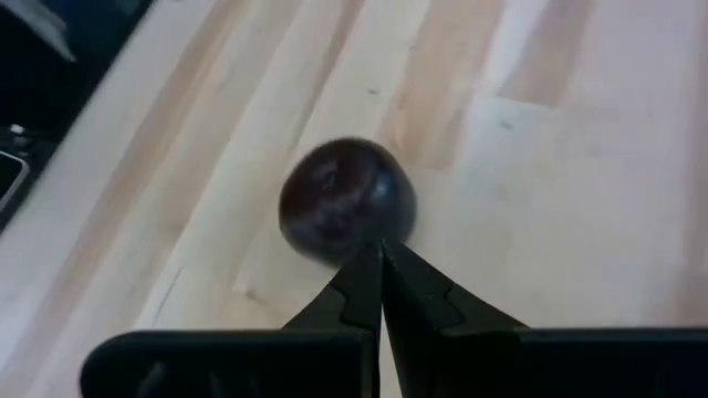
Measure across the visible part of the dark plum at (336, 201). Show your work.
True size ≈ 5.5 cm
Opposite edges: (280, 222), (406, 177)
Apparent size = √((406 - 280)² + (222 - 177)²) = 134 px
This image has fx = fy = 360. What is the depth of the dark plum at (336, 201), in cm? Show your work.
Distance = focal length × true size / apparent size = 360 × 5.5 / 134 = 14.8 cm
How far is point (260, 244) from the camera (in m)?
0.193
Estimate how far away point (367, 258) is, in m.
0.090
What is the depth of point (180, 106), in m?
0.248
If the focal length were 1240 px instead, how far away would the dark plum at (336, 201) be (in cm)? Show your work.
Distance = focal length × true size / apparent size = 1240 × 5.5 / 134 = 50.9 cm
